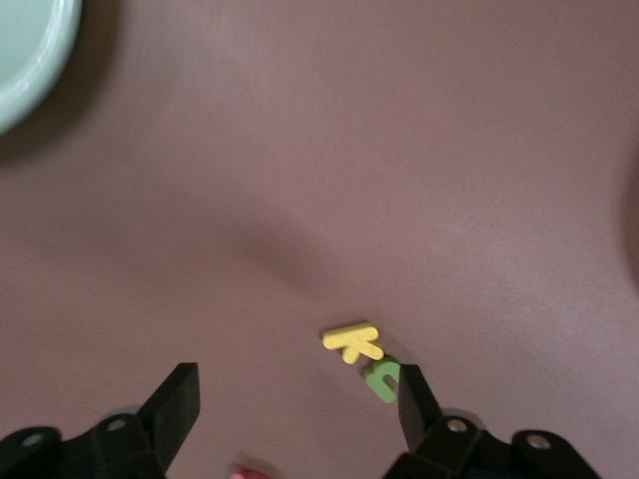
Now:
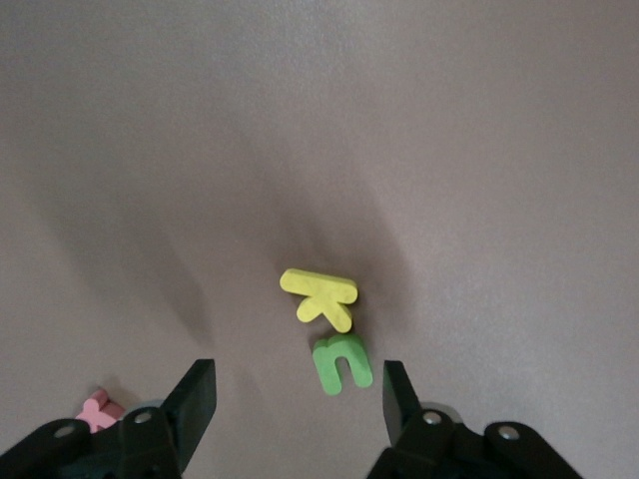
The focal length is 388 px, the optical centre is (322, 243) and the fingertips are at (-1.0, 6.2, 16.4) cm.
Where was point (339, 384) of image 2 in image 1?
[393, 394]
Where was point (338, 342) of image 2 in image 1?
[380, 366]
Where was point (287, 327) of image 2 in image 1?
[341, 371]
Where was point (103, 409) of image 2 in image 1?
[246, 477]
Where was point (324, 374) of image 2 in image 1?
[380, 391]
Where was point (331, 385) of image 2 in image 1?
[388, 396]
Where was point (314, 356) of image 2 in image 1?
[367, 382]
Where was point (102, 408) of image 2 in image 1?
[245, 477]
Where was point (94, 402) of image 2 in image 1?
[239, 475]
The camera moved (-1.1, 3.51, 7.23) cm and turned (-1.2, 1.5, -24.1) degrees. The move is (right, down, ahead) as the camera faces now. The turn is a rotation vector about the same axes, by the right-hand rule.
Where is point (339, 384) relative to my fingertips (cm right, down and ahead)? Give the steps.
In image 1: (393, 394)
Lens distortion: small
Without the rotation = (393, 394) rotated by (1.2, -1.5, 24.1) degrees = (317, 398)
Parallax in x = 317 − 339 = -22 px
Pixels from centre = 317 − 322 = -5 px
Depth = (focal length × move right − pixels from centre × move ahead) / parallax = (388 × (-1.1) − (-5) × 7.23) / (-22) = (-426.8 − (-36.15)) / (-22) = -390.65 / (-22) = 17.8 cm
Right of the camera = (x − centre x) × depth / focal length = (339 − 322) × 17.8 / 388 = 0.8 cm
Down from the camera = (y − centre y) × depth / focal length = (384 − 243) × 17.8 / 388 = 6.5 cm
From the fingertips = (right, down, depth) − fingertips = (0.8, 6.5, 17.8) − (-1.0, 6.2, 16.4) = (1.8, 0.3, 1.4) cm
Between the fingers? maybe
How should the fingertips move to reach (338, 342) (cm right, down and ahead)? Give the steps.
In image 1: (380, 366)
Lens distortion: small
Without the rotation = (380, 366) rotated by (1.2, -1.5, 24.1) degrees = (317, 368)
Parallax in y = 368 − 342 = 26 px
Pixels from centre = 368 − 243 = 125 px
Depth = (focal length × move down − pixels from centre × move ahead) / parallax = (388 × 3.51 − 125 × 7.23) / 26 = (1361.88 − 903.75) / 26 = 458.13 / 26 = 17.6 cm
Right of the camera = (x − centre x) × depth / focal length = (338 − 322) × 17.6 / 388 = 0.7 cm
Down from the camera = (y − centre y) × depth / focal length = (342 − 243) × 17.6 / 388 = 4.5 cm
From the fingertips = (right, down, depth) − fingertips = (0.7, 4.5, 17.6) − (-1.0, 6.2, 16.4) = (1.7, -1.7, 1.2) cm
Between the fingers? maybe
